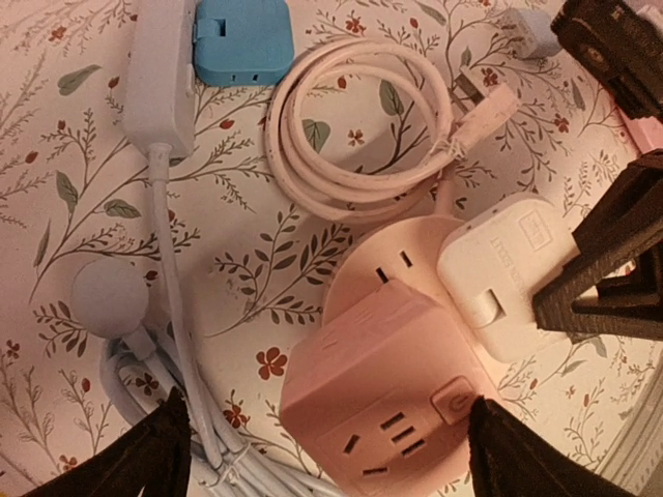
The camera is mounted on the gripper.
### Estimate the camera's range to the white plug at <508, 271>.
A) 8 centimetres
B) 12 centimetres
C) 19 centimetres
B

### Estimate the camera's range to pixel <601, 75>.
A) 10 centimetres
B) 41 centimetres
C) 21 centimetres
A

### Estimate the camera's range to pixel <510, 353>.
A) 13 centimetres
B) 7 centimetres
C) 27 centimetres
A

### Estimate the camera's range to pixel <186, 317>.
A) 66 centimetres
B) 17 centimetres
C) 33 centimetres
B

### Estimate the camera's range to pixel <196, 162>.
A) 34 centimetres
B) 9 centimetres
C) 18 centimetres
C

### Estimate the camera's range to pixel <112, 156>.
A) 17 centimetres
B) 30 centimetres
A

### So how far away from us is pixel <523, 177> in this picture?
A) 39 centimetres
B) 22 centimetres
B

